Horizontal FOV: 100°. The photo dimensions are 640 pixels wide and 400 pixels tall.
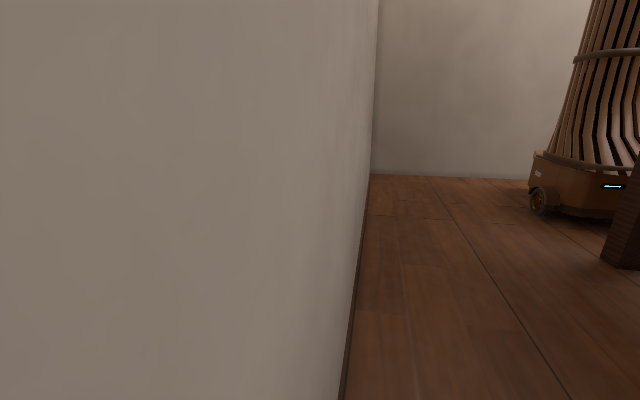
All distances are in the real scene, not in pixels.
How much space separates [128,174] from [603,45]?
166.5 centimetres

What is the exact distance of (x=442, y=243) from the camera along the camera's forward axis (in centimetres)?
100.6

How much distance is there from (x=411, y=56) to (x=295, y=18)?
1.939 meters

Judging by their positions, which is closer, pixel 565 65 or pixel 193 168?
pixel 193 168

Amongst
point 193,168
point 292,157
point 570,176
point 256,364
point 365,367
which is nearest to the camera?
point 193,168

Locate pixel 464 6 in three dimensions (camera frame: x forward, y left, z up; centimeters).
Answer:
(162.0, -87.0, 116.5)

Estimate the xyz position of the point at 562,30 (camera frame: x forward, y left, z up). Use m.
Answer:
(1.564, -1.410, 0.985)

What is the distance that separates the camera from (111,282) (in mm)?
44

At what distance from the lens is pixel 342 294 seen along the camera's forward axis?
0.450 metres

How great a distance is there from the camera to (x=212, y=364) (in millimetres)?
75

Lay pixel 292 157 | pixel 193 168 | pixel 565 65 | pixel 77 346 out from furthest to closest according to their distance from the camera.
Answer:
1. pixel 565 65
2. pixel 292 157
3. pixel 193 168
4. pixel 77 346

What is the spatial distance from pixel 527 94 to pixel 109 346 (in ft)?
7.347

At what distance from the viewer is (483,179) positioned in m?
1.870

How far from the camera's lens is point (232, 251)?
82 millimetres

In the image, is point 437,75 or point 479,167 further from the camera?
point 479,167

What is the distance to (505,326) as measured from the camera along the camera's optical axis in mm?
626

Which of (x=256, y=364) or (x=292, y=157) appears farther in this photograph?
(x=292, y=157)

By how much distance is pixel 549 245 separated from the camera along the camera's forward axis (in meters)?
0.985

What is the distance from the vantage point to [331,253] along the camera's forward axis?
0.962 feet

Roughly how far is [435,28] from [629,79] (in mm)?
1002

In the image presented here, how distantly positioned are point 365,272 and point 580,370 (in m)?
0.491

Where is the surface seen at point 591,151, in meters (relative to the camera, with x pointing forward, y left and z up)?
(1.056, -1.066, 0.190)

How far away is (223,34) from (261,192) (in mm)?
51
